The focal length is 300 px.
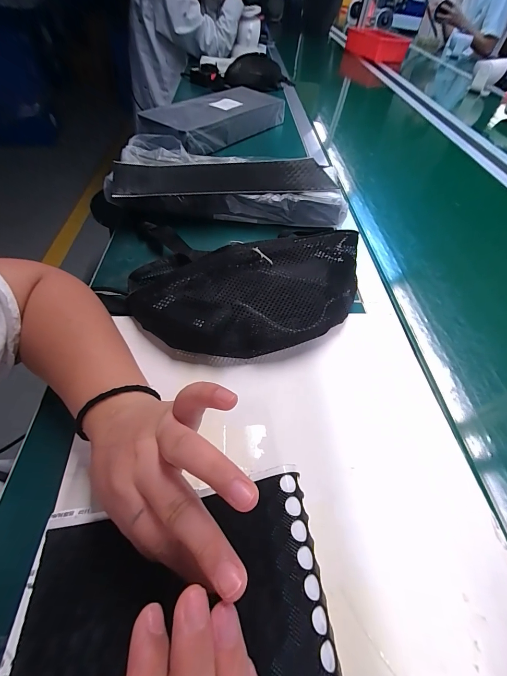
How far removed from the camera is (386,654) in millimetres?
191

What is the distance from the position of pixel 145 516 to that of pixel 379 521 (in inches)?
7.46

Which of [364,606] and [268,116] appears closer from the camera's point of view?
[364,606]

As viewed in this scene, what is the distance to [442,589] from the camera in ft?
0.703

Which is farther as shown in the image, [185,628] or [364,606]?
[364,606]

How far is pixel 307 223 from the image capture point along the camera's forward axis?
1.543ft

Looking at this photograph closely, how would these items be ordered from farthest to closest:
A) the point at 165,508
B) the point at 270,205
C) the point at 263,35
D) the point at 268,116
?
1. the point at 263,35
2. the point at 268,116
3. the point at 270,205
4. the point at 165,508

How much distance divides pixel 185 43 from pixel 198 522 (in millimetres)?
1537

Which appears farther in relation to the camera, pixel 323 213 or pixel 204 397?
pixel 323 213

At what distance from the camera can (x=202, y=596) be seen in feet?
0.372

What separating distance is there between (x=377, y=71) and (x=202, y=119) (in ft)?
4.299

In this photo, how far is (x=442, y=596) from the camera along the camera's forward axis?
8.34 inches

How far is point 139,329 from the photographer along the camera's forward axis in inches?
13.05

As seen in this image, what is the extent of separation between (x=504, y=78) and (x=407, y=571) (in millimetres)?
1910

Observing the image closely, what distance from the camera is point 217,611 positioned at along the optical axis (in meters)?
0.117

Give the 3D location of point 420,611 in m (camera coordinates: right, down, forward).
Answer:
(0.116, 0.189, 0.205)

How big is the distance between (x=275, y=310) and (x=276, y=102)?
713 millimetres

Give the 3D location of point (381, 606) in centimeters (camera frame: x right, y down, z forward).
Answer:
(8.9, 18.6, 20.5)

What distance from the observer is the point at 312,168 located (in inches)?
20.56

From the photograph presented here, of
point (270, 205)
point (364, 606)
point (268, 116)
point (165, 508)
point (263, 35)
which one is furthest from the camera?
point (263, 35)

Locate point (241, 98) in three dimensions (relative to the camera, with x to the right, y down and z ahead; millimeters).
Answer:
(-28, -571, 706)

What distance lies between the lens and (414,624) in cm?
20.1

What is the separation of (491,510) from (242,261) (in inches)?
12.54
